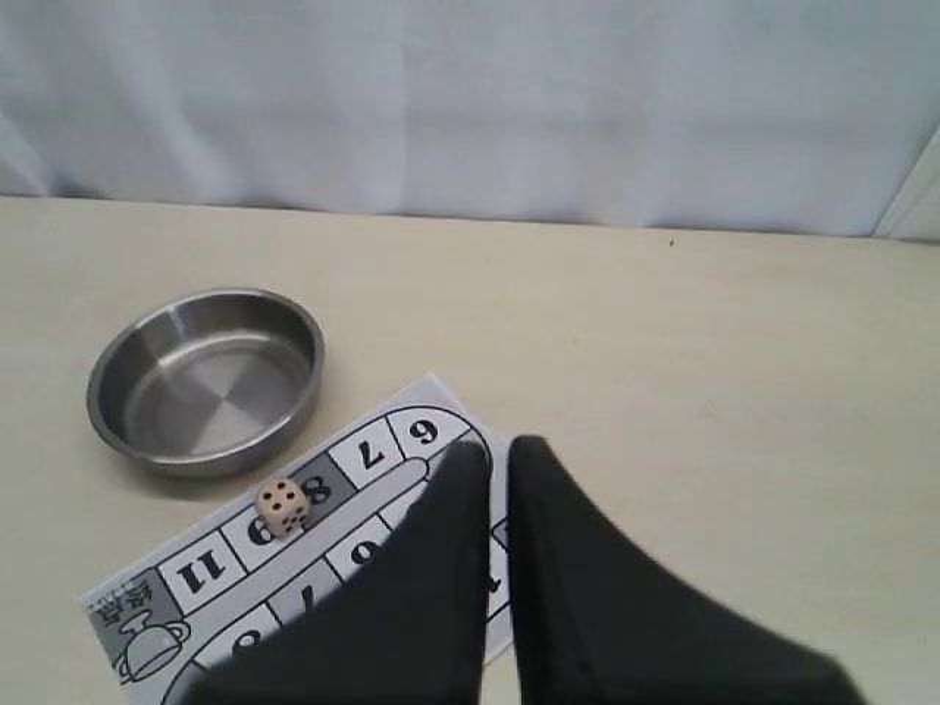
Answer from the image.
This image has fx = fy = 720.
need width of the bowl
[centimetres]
Roughly 18.0 centimeters.

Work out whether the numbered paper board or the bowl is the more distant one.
The bowl.

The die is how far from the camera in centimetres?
Roughly 50.5 centimeters.

